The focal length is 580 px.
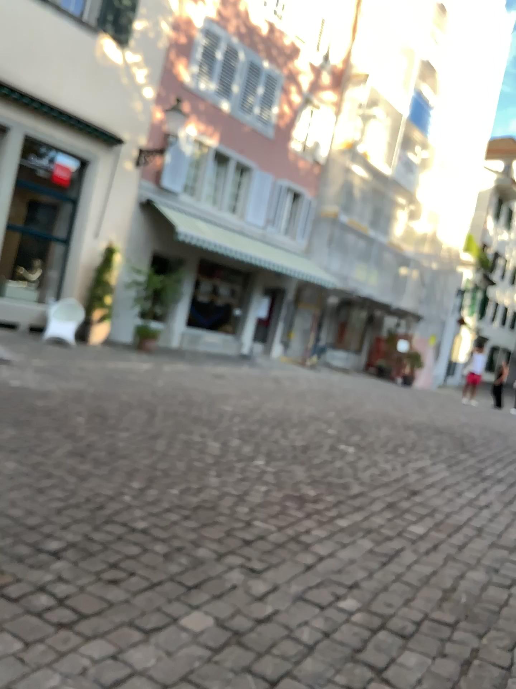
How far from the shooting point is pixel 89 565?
2.61 meters

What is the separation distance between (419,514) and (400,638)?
1.86 m

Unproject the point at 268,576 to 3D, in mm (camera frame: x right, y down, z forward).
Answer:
(55, 1129, 2764)

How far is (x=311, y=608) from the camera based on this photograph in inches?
98.6

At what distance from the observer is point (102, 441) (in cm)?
486

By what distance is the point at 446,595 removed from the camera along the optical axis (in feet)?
9.35

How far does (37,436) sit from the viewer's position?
15.5 ft

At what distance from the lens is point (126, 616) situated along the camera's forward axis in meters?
2.24

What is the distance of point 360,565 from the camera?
306 centimetres

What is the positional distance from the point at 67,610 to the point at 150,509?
1226 mm

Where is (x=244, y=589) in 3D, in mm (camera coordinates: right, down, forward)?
(-56, 1117, 2590)

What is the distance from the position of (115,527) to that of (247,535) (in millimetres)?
721

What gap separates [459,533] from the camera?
151 inches

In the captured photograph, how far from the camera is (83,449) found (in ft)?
14.8

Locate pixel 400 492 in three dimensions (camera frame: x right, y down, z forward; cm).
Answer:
(115, 124, 468)

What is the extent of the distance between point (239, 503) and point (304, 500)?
1.67 feet
